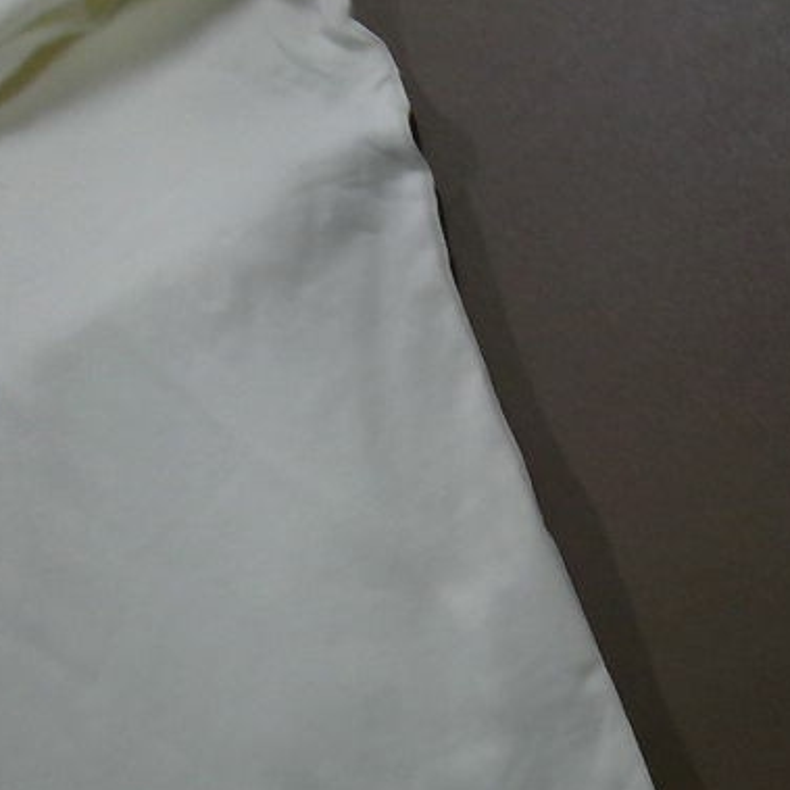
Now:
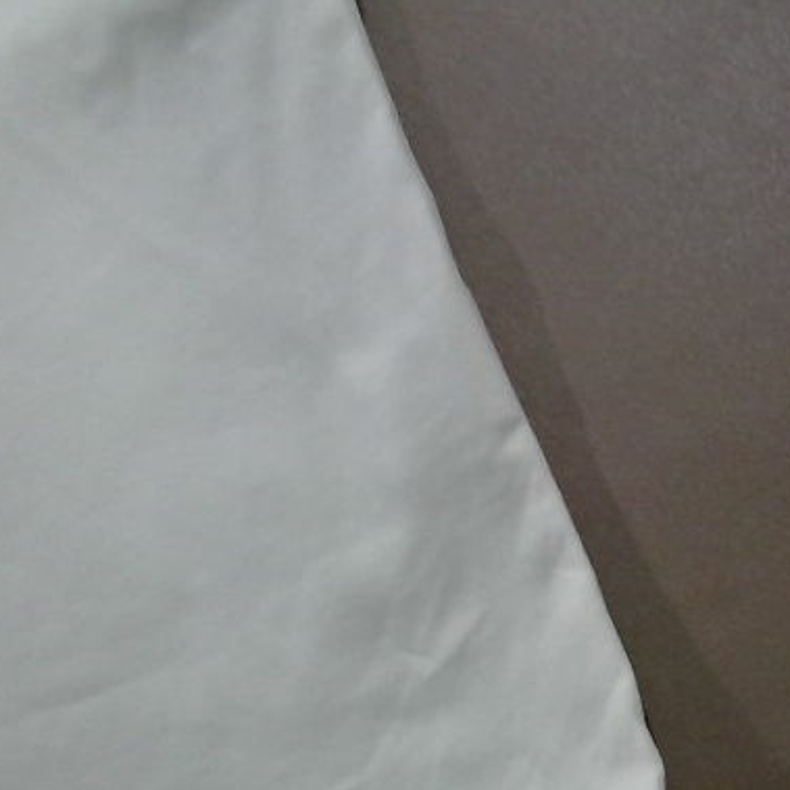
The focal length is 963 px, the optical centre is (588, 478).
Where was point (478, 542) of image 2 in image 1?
[562, 756]
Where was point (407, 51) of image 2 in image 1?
[493, 313]
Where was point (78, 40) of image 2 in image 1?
[204, 284]
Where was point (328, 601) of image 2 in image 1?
out of view
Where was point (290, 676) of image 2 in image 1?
out of view
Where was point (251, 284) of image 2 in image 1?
[363, 516]
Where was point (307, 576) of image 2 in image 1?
[418, 775]
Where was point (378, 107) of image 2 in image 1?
[469, 364]
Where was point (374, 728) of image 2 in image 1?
out of view
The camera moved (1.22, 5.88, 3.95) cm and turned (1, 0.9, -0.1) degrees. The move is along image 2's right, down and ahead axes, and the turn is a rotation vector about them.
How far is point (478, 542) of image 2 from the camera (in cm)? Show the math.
Same point in image 1: (562, 756)
Lens distortion: small
With the camera's turn undone = (562, 756) rotated by (-1, -0.9, 0.1) degrees = (546, 774)
Parallax in y = 774 - 542 = 232 px
Pixels from centre = 774 - 478 = 296 px
Depth = (focal length * move down - pixels from centre * move ahead) / parallax = (963 * 5.88 - 296 * 3.95) / 232 = (5662.44 - 1169.2) / 232 = 4493.24 / 232 = 19.4 cm
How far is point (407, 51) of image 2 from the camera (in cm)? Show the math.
Same point in image 1: (493, 313)
Lens distortion: small
With the camera's turn undone = (493, 313) rotated by (-1, -0.9, 0.1) degrees = (478, 330)
Parallax in y = 330 - 51 = 279 px
Pixels from centre = 330 - 478 = -148 px
Depth = (focal length * move down - pixels from centre * move ahead) / parallax = (963 * 5.88 - (-148) * 3.95) / 279 = (5662.44 - (-584.6)) / 279 = 6247.04 / 279 = 22.4 cm
